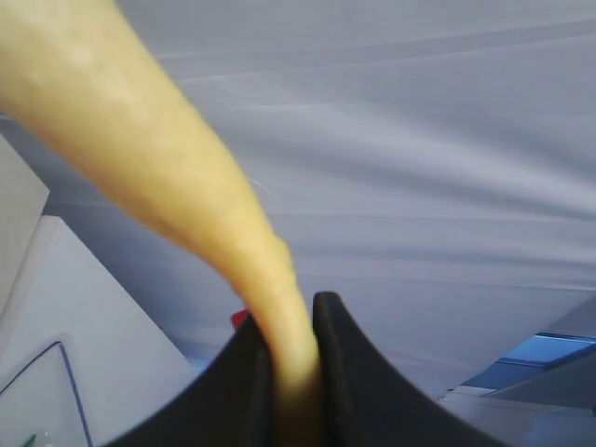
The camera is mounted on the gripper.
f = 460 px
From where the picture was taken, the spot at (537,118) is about 55.3 cm away.
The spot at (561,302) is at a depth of 99.6 cm.
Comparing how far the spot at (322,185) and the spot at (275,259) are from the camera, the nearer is the spot at (275,259).
